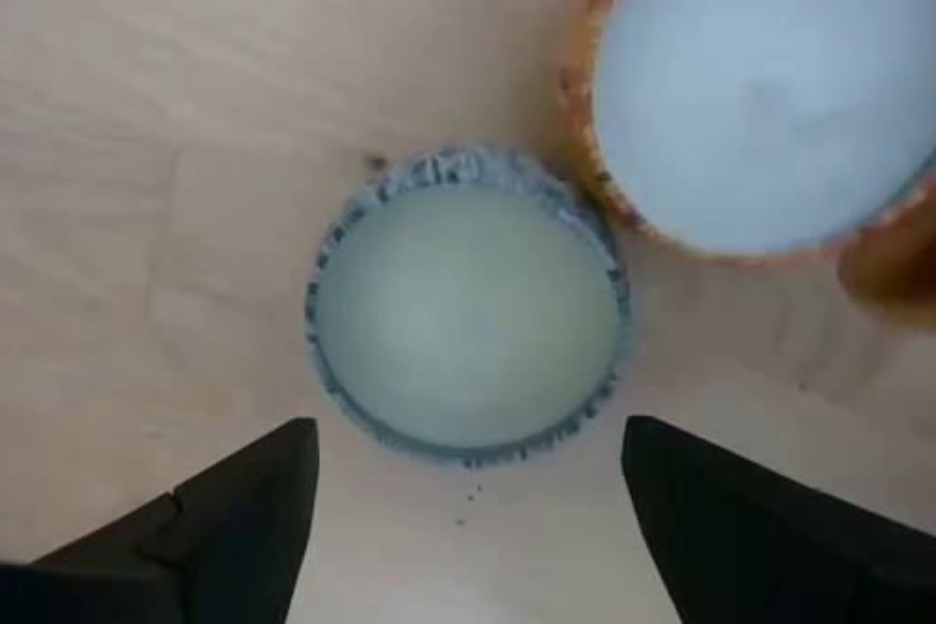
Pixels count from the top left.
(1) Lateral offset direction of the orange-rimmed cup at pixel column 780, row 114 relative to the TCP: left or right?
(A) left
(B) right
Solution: (B) right
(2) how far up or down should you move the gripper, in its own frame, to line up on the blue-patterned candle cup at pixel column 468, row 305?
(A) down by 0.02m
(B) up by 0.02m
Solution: (B) up by 0.02m
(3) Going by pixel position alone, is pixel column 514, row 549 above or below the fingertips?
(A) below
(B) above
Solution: (A) below
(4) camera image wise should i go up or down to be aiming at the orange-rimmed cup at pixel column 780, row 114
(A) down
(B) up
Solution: (B) up
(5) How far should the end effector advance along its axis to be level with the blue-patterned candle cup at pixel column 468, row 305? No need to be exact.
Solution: 0.01m
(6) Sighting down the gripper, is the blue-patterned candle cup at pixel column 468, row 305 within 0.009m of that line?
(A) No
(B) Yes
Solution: (A) No
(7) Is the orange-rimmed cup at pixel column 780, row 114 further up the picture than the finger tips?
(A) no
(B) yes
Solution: (B) yes
